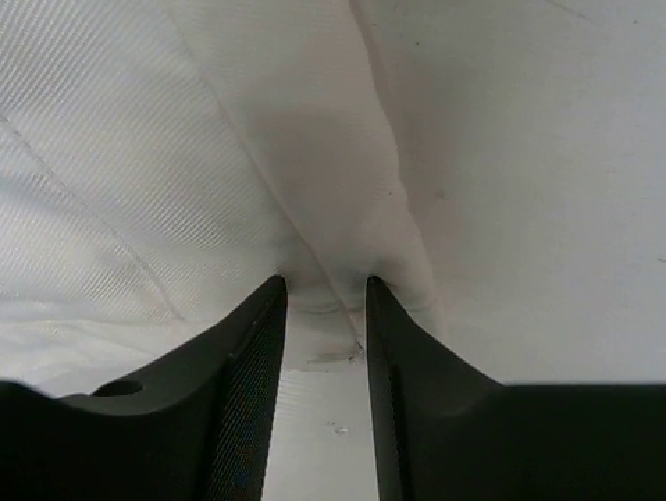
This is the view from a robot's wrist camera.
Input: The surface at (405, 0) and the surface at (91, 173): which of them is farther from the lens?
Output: surface at (91, 173)
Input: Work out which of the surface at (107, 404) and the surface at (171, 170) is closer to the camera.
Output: surface at (107, 404)
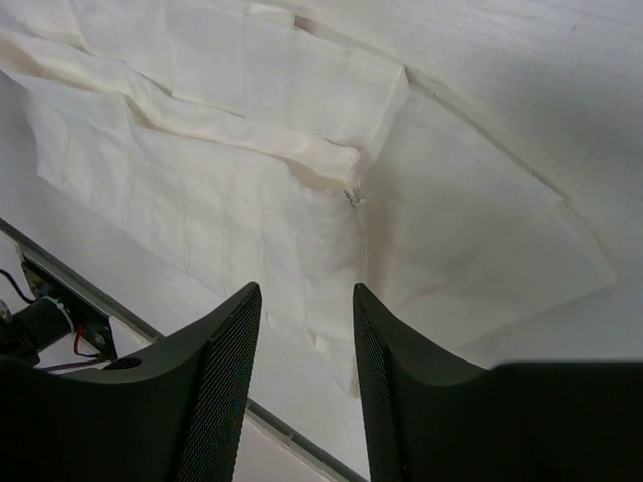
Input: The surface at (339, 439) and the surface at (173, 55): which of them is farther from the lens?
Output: surface at (339, 439)
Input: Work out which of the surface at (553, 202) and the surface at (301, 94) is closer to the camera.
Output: surface at (553, 202)
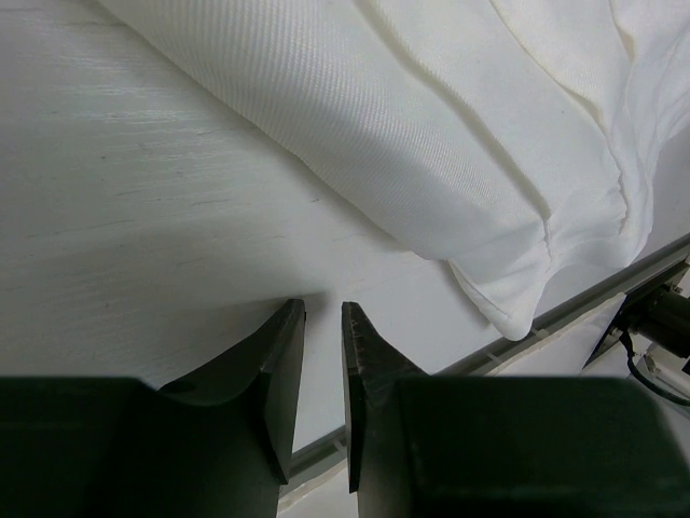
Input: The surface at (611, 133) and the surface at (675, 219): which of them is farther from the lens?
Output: surface at (675, 219)
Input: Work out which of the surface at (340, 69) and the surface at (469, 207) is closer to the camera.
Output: surface at (340, 69)
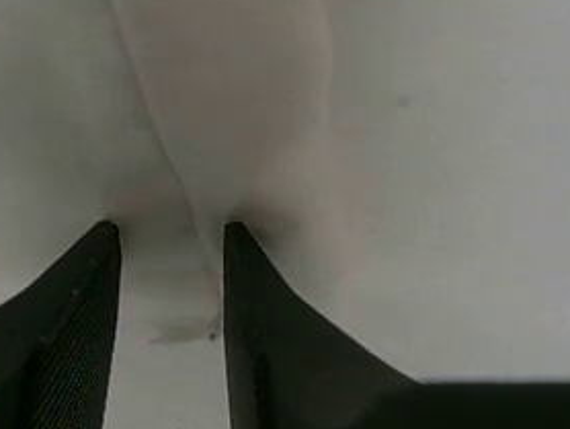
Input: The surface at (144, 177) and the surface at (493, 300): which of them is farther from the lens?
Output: surface at (493, 300)
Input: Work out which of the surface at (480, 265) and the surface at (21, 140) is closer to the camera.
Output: surface at (21, 140)
